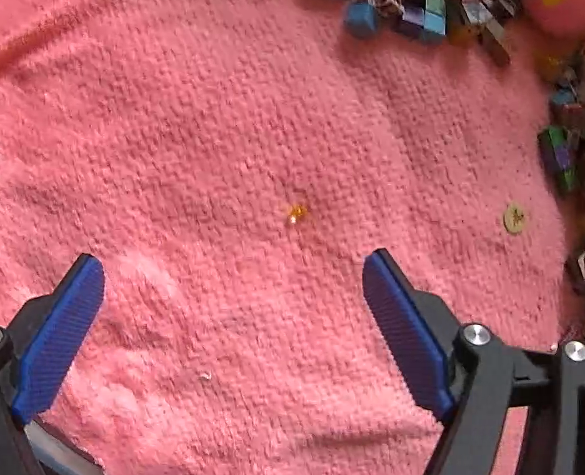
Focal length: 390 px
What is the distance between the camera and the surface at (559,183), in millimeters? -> Looks like 299 millimeters.
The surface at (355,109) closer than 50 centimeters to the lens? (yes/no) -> yes
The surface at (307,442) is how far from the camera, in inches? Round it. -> Around 11 inches.
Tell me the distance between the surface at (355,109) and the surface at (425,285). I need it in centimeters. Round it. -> It comes to 15 centimeters.
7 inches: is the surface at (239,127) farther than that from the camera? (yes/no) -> yes
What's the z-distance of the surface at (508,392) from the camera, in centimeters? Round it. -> 7 centimeters, roughly.
